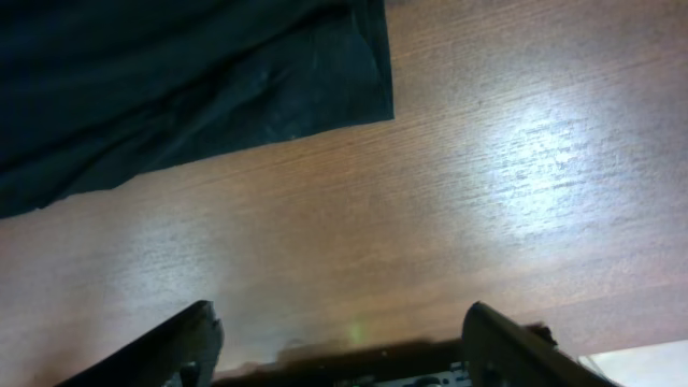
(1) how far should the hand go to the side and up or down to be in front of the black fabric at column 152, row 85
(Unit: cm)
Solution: Adjust 12.0 centimetres to the left and 4.2 centimetres up.
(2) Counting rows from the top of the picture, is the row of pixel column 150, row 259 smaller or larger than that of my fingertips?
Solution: The row number is smaller for pixel column 150, row 259.
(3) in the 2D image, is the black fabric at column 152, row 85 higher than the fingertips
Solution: Yes.
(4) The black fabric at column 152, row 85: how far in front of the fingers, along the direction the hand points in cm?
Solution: Looks like 15.5 centimetres.
